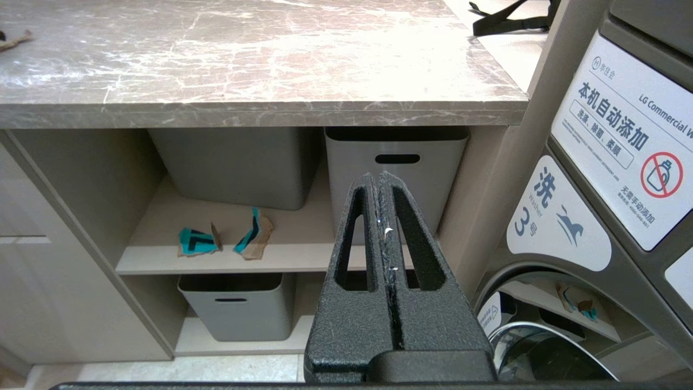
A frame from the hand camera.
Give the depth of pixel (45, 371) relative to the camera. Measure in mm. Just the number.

1016

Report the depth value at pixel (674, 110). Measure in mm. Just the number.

241

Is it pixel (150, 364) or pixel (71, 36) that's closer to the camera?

pixel (71, 36)

